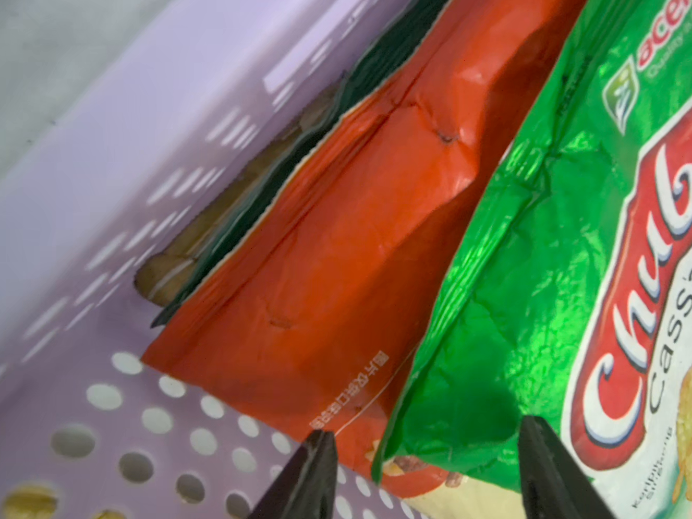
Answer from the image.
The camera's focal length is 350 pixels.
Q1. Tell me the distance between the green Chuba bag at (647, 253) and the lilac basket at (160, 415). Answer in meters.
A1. It's about 0.146 m.

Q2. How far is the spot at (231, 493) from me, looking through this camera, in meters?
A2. 0.105 m.

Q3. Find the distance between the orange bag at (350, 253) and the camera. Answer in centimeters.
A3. 9.7 cm from the camera.

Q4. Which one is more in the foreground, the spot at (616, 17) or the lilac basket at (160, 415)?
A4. The nearer one is the spot at (616, 17).

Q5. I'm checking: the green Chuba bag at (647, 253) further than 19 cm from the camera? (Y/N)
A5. N

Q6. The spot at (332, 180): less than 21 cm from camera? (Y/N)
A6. Y

